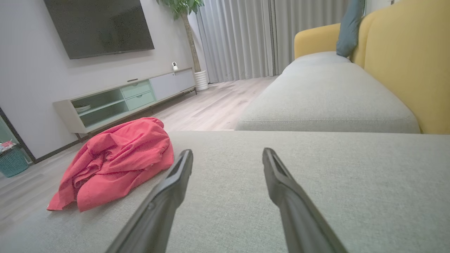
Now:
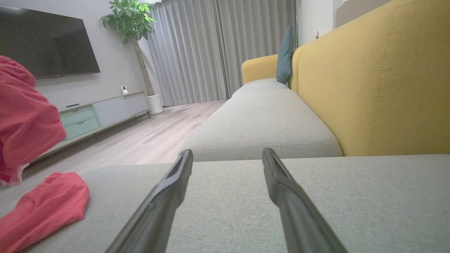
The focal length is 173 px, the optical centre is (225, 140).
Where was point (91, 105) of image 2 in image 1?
[148, 80]
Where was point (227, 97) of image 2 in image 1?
[274, 73]
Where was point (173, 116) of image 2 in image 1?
[218, 93]
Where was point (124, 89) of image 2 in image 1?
[174, 65]
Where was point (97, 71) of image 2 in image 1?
[152, 47]
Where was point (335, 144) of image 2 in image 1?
[414, 123]
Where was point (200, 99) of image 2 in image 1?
[245, 76]
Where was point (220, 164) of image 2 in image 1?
[289, 133]
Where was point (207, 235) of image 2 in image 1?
hidden
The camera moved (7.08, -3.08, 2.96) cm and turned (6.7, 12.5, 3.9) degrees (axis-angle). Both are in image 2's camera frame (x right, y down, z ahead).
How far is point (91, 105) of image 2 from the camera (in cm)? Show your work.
In image 1: (148, 80)
Lens distortion: small
Without the rotation = (148, 80) rotated by (-6.7, -12.5, -3.9) degrees = (97, 103)
Parallax in x = 97 − 91 = 6 px, too small to triangulate
Estimated depth ≈ 210.2 cm
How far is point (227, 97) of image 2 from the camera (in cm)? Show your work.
In image 1: (274, 73)
Lens distortion: small
Without the rotation = (274, 73) rotated by (-6.7, -12.5, -3.9) degrees = (230, 95)
Parallax in x = 230 − 227 = 3 px, too small to triangulate
Estimated depth ≈ 372.8 cm
